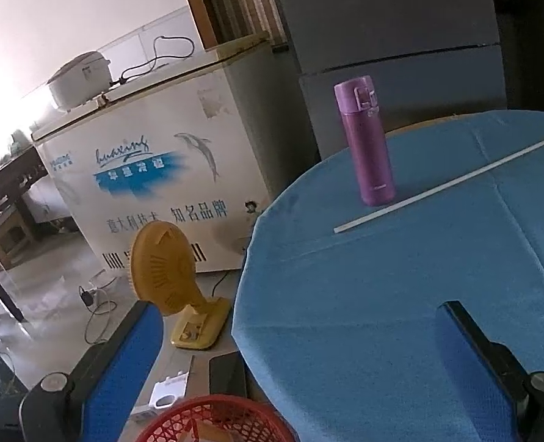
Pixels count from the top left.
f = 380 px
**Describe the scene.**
A gripper with blue-faced fingers is over a blue table that has a purple bottle and a thin pale stick on it. To the left are a white cabinet with blue markings, a yellow object standing on the floor and a red basket. Grey panels stand behind the table.

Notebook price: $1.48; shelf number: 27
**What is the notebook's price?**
The notebook's price is $1.48.

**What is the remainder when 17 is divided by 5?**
It is 2.

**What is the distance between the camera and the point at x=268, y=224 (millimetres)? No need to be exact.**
690

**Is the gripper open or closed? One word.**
Open

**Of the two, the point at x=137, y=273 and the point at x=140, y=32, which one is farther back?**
point at x=140, y=32

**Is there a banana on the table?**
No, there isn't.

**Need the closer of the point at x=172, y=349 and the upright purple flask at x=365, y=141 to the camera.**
upright purple flask at x=365, y=141

